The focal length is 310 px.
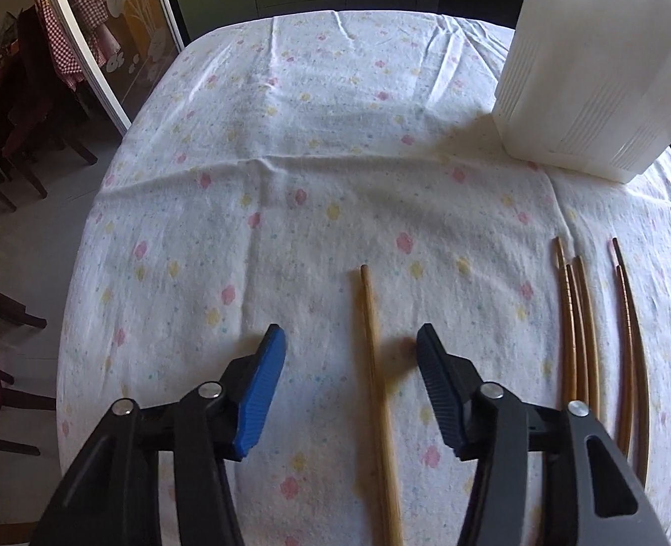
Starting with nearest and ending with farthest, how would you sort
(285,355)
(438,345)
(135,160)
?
1. (438,345)
2. (285,355)
3. (135,160)

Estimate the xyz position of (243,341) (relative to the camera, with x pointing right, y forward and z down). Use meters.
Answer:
(-0.041, 0.130, 0.030)

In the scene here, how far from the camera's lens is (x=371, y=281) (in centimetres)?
13.7

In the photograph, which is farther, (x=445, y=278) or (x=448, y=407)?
(x=445, y=278)

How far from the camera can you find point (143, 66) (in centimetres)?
81.9

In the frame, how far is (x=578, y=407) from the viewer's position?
2.38 inches

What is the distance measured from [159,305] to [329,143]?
0.13 m

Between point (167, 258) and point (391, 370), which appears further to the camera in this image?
point (167, 258)

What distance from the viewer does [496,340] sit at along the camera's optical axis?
0.407ft

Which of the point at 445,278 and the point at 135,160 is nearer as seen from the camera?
the point at 445,278

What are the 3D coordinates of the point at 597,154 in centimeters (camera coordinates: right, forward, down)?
(17.1, 13.5, -7.5)

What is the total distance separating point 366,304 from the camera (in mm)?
132

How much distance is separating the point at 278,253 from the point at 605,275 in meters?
0.19

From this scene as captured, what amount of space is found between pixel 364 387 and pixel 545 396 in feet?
0.29

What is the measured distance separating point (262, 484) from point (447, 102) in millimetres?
249

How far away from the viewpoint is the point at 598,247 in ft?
0.44

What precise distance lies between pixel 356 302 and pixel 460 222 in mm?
67

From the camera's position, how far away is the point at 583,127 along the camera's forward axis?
0.12m

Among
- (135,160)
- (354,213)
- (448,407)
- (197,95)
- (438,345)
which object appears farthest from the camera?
(197,95)

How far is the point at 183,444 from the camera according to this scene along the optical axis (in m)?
0.06

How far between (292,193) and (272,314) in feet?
0.21

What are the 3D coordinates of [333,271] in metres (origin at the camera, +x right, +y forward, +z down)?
(-0.001, 0.140, -0.001)

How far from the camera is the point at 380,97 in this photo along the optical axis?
0.18 m
